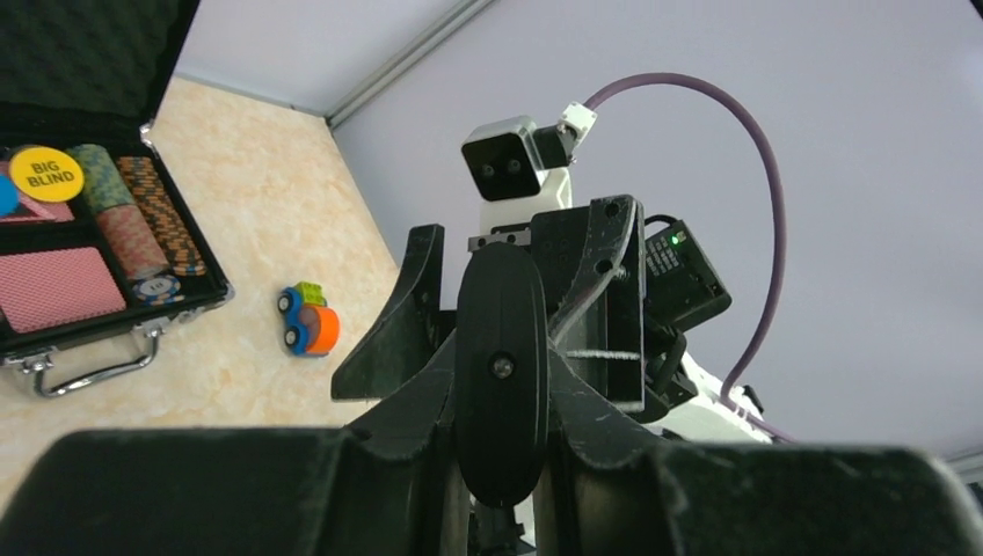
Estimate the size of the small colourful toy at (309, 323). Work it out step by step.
True size ≈ 10.0 cm
Edges: (302, 281), (316, 355)
Size in the image = √((316 - 302)² + (355 - 281)²) = 75 px
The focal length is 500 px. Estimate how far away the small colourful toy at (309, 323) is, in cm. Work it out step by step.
Depth = focal length · true size / size in the image = 500 · 10.0 / 75 = 66.7 cm
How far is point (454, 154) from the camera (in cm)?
95.9
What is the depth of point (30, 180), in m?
0.44
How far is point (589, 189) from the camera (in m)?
0.88
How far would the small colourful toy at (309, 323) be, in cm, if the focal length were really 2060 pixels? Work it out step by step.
Depth = focal length · true size / size in the image = 2060 · 10.0 / 75 = 274.7 cm
